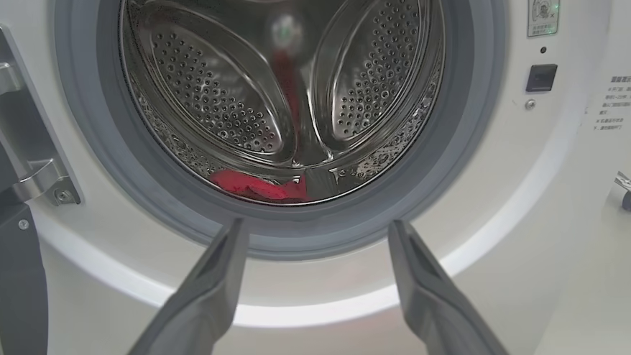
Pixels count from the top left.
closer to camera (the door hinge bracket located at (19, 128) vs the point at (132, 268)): The door hinge bracket located at (19, 128).
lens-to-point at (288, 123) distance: 0.62 m.
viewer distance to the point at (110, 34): 0.24 m.
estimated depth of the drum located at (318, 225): 0.34 m.
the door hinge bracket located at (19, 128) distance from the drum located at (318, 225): 0.24 m.
